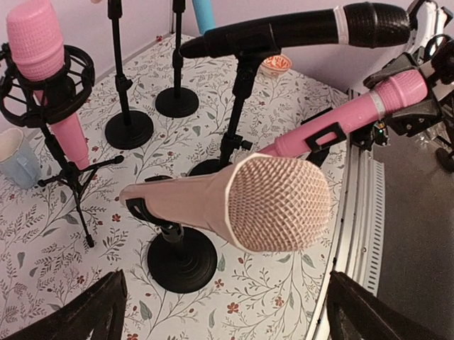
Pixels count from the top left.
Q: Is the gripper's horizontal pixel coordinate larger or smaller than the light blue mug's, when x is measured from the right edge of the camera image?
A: Smaller
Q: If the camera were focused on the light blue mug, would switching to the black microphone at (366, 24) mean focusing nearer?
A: Yes
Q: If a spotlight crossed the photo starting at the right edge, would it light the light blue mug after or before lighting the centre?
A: After
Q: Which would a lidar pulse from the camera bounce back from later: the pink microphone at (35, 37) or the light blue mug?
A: The light blue mug
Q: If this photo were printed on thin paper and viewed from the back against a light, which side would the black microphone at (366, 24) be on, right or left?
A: Left
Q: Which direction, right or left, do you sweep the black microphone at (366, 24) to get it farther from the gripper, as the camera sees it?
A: Right
